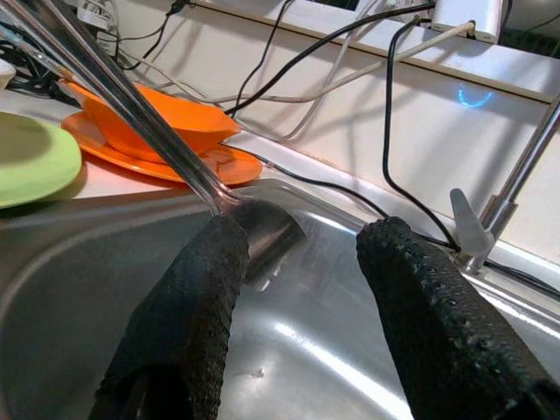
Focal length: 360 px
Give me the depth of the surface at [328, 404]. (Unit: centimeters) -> 39.9cm
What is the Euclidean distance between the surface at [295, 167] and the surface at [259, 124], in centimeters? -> 10.1cm
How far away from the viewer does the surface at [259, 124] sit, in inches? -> 22.7in
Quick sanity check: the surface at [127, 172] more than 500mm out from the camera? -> no
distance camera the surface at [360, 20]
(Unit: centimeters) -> 42.4cm
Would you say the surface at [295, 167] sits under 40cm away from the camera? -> no
